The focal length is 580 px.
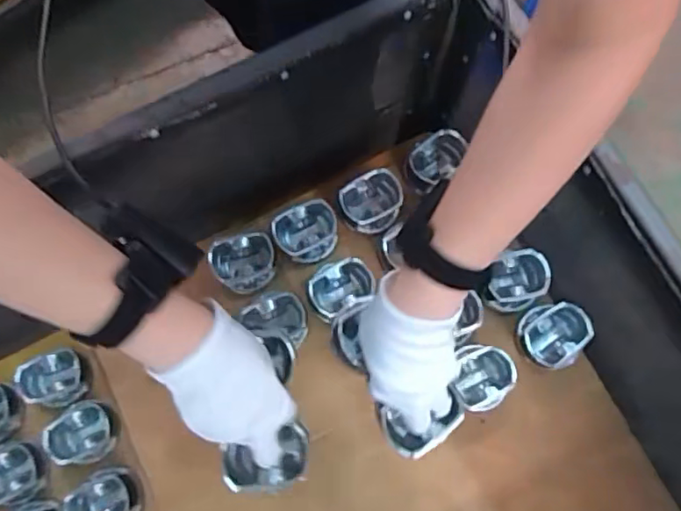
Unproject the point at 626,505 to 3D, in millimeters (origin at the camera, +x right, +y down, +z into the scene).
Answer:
(314, 274, 637)

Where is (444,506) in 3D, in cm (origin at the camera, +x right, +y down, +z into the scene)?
(11.9, 28.7, 66.5)

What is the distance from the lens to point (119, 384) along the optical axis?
2.236ft

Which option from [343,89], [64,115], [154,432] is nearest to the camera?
[154,432]

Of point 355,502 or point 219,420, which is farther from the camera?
point 355,502

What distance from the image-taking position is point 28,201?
0.337m

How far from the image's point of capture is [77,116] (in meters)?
1.220

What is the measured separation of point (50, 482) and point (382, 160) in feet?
1.874

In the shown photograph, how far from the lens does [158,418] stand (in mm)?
677

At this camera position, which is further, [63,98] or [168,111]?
[63,98]

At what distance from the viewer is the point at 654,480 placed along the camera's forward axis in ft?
2.114

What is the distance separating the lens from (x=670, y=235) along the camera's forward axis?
492 mm

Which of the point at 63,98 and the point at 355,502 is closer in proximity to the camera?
the point at 355,502

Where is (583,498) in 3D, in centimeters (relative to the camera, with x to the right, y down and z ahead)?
(27.1, 27.1, 64.8)

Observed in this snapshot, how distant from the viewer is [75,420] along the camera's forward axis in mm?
700

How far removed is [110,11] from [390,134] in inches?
29.80

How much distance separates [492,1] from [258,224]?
35.8 centimetres

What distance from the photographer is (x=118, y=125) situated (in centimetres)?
51.8

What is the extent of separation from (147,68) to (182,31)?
0.366 ft

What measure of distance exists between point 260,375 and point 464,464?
1.142 ft

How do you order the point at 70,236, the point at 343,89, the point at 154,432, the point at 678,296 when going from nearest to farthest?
the point at 70,236, the point at 678,296, the point at 154,432, the point at 343,89

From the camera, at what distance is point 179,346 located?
38.7 cm

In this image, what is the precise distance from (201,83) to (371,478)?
1.555ft
